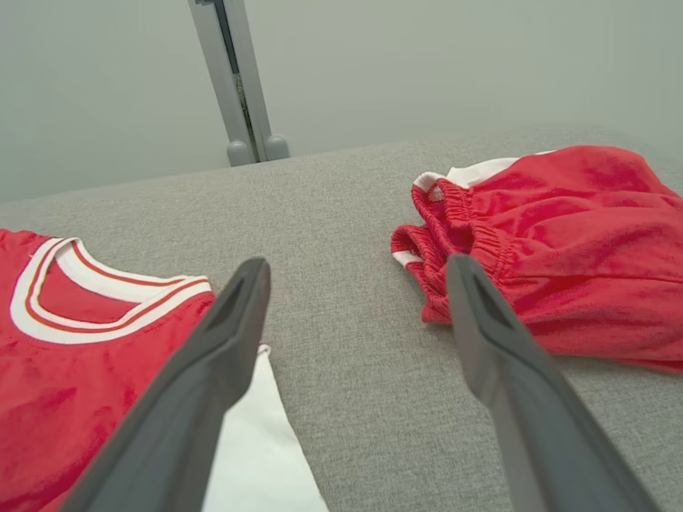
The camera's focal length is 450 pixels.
Q: Estimate the camera's range to the surface at x=370, y=475.
A: The surface at x=370, y=475 appears at a camera distance of 20.9 centimetres.
Q: the surface at x=192, y=483 vs the surface at x=56, y=10, which is further away
A: Of the surface at x=192, y=483 and the surface at x=56, y=10, the camera is farther from the surface at x=56, y=10.
Q: Can you measure the surface at x=376, y=363 to the surface at x=370, y=475?
A: The Euclidean distance from the surface at x=376, y=363 to the surface at x=370, y=475 measures 5.8 centimetres.
Q: I need to know: is the surface at x=153, y=437 over 15 centimetres from the camera? Yes or no?
A: No.
Q: Along the viewing direction, how far away is the surface at x=376, y=363?
A: In camera coordinates, the surface at x=376, y=363 has a depth of 24.9 centimetres.
Q: Let me know the depth of the surface at x=124, y=334.
A: The surface at x=124, y=334 appears at a camera distance of 27.3 centimetres.
